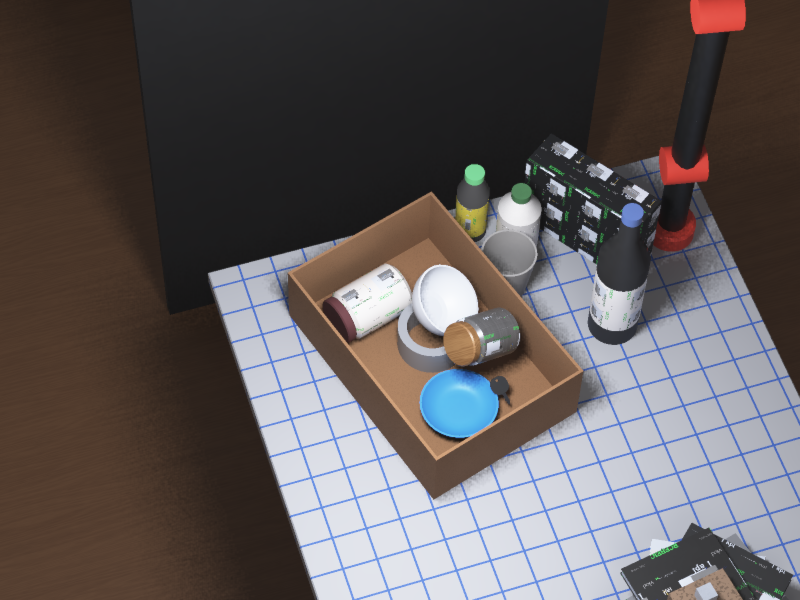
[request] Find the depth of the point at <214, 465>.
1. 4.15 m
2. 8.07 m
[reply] 1.
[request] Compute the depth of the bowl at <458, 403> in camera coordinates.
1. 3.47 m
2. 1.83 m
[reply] 1.
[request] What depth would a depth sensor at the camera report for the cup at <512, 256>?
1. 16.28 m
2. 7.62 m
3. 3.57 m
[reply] 3.
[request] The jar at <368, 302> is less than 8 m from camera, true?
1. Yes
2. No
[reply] 1.
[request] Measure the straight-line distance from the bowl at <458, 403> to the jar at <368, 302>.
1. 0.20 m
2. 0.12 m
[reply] 1.
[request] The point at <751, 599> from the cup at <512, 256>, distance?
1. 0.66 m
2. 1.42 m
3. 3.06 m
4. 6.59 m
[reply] 1.
